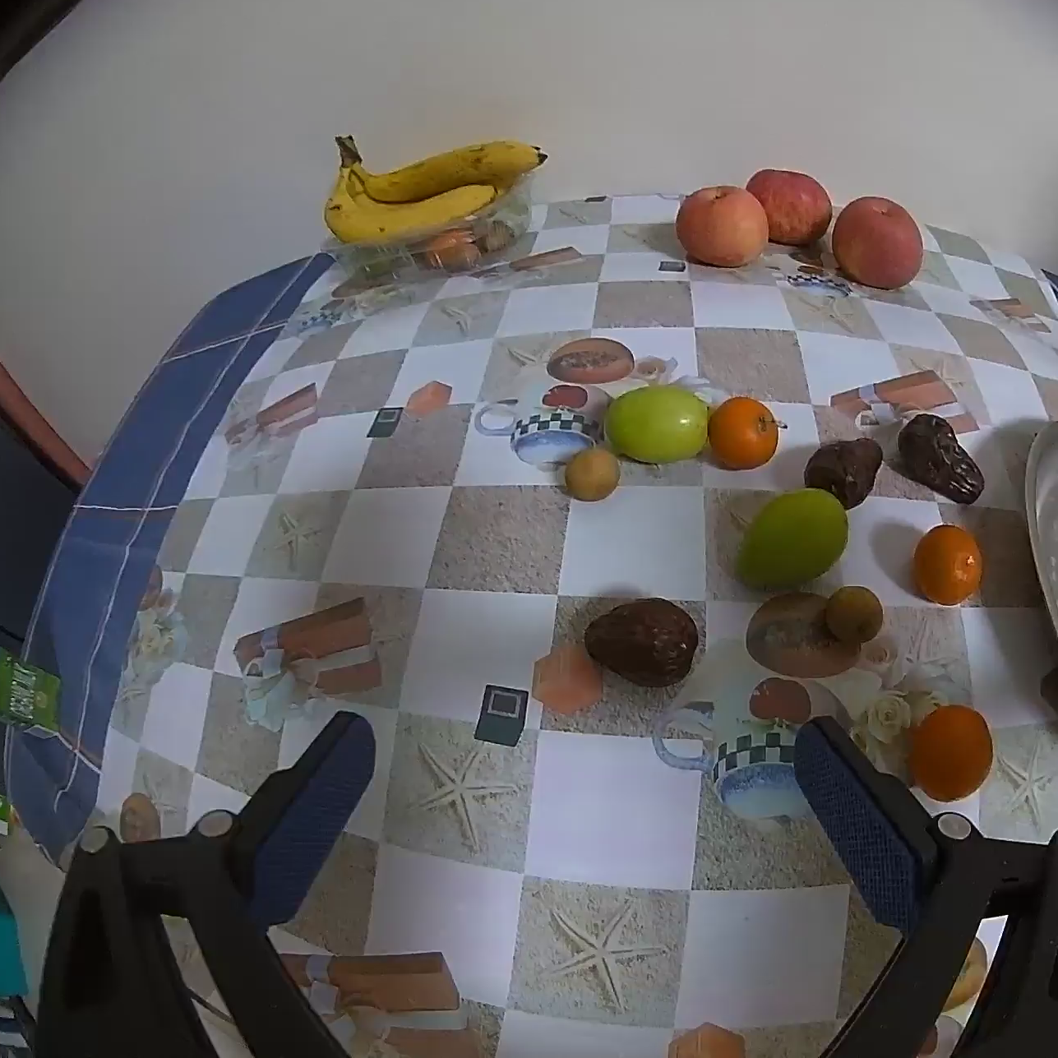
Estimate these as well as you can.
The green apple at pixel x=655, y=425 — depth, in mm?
224 millimeters
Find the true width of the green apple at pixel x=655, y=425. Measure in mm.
48 millimeters
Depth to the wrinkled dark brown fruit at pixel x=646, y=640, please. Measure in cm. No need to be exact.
18 centimeters
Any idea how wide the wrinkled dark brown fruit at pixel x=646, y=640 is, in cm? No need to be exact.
4 centimeters
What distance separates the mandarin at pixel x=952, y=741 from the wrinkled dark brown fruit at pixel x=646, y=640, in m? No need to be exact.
0.13 meters
